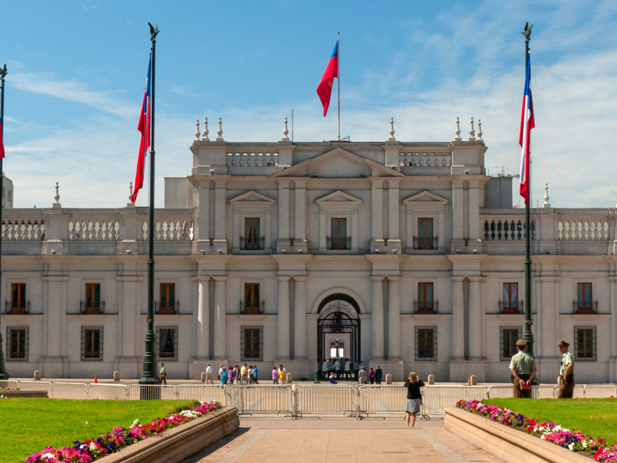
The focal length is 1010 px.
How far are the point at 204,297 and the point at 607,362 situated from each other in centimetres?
2294

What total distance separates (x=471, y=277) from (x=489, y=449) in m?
37.0

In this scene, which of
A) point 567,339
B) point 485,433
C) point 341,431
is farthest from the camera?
point 567,339

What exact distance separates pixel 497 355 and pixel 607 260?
8.23 meters

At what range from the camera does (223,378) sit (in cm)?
5201

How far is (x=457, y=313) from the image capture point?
186ft

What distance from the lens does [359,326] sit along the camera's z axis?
2259 inches

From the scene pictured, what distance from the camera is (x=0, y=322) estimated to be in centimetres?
5180

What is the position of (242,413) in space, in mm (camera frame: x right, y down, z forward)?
(-2126, 5874, 32535)

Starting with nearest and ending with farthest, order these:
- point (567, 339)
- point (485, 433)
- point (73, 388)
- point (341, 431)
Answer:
point (485, 433)
point (341, 431)
point (73, 388)
point (567, 339)

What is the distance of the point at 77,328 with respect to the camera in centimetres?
5776

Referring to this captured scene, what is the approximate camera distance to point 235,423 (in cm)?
2680

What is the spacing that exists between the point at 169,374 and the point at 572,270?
23432mm

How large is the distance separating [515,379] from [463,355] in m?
26.5

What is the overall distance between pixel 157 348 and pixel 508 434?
38.1 metres

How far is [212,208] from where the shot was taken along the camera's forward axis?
57873mm

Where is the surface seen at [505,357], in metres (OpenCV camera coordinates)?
(11.17, 7.14, 56.44)

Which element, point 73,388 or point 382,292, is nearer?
point 73,388

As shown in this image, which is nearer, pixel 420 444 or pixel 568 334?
pixel 420 444

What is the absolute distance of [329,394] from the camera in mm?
32470

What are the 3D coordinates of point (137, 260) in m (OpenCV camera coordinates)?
(-9.73, 1.70, 57.73)

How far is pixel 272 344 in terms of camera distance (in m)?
56.9

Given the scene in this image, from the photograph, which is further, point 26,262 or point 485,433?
point 26,262
